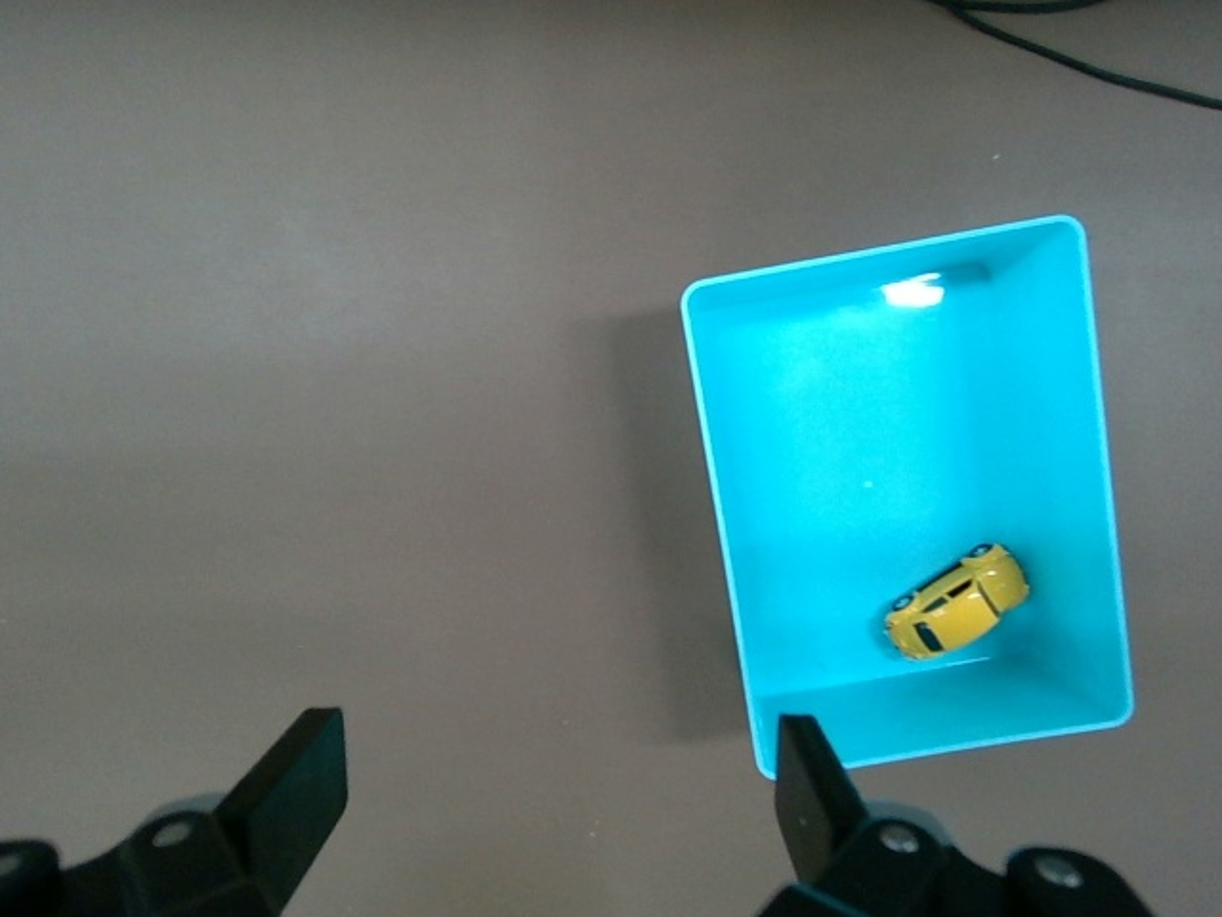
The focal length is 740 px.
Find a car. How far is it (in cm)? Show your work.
Pixel: (955, 598)
Opposite edges: (897, 647), (1019, 566)
Span in pixels = sqrt((1019 - 897)^2 + (647 - 566)^2) = 146 px
Real span ≈ 10.5 cm
Depth = focal length * real span / span in pixels = 740 * 10.5 / 146 = 53.2 cm
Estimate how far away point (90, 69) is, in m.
0.531
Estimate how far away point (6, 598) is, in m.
0.576
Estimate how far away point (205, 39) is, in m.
0.526
